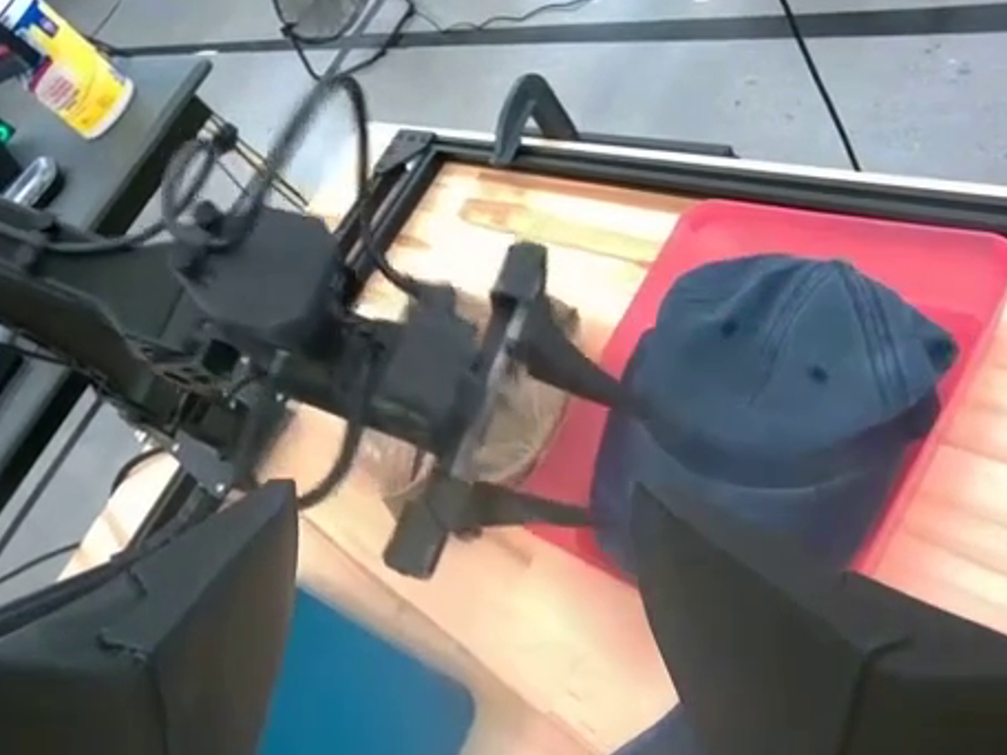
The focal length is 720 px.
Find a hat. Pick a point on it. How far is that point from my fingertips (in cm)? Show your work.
Where the fingertips would meet: pixel (473, 512), depth ≈ 10.9 cm
Hat: pixel (789, 365), depth ≈ 37.7 cm
Forward = object depth - fingertip depth = 37.7 - 10.9 = 26.8 cm
Right of the fingertips ≈ 19.4 cm
Down from the fingertips ≈ -3.2 cm
Distance = √(forward² + right² + down²) = √(26.8² + 19.4² + (-3.2)²) = 33.2 cm
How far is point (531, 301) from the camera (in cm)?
36.2
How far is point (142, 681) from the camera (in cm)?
5.5
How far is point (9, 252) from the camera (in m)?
0.402
